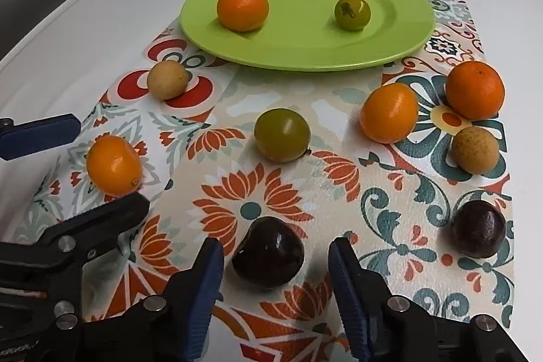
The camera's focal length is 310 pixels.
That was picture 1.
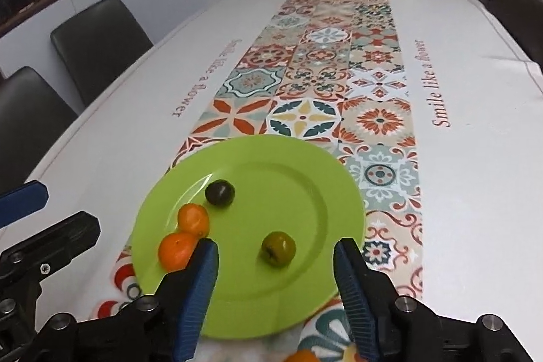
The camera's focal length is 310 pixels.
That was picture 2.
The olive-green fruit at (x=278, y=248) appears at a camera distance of 9.3 inches.
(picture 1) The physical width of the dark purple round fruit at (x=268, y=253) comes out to 1.0 inches.
